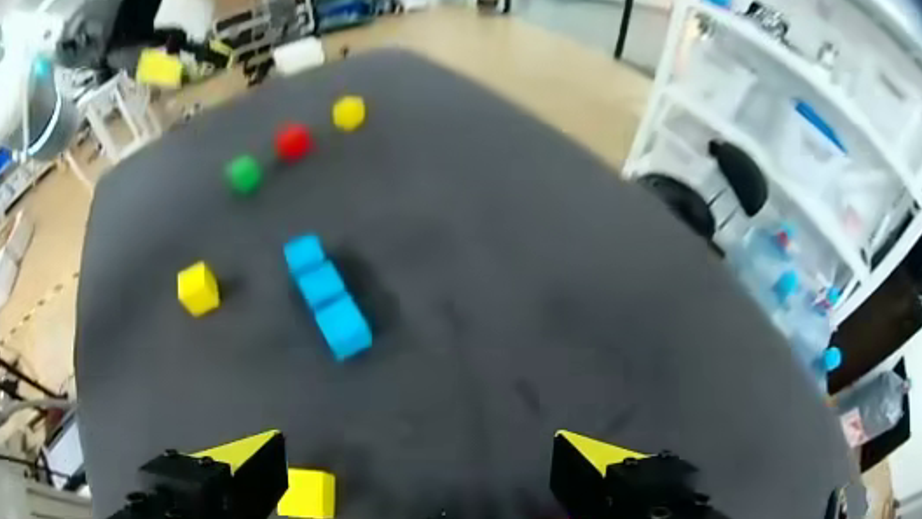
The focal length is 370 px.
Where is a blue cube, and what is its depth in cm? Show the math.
Position in the image: (341, 320)
Edge pixels: (331, 303), (358, 352)
Size in pixels = sqrt((358 - 331)**2 + (352 - 303)**2) = 56 px
Real size ~ 4.1 cm
Depth = focal length * real size / size in pixels = 370 * 4.1 / 56 = 27.1 cm
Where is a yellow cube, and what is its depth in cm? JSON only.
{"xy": [198, 289], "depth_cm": 27.7}
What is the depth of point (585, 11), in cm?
240.4
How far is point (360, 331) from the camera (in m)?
0.258
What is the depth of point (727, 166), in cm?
80.5
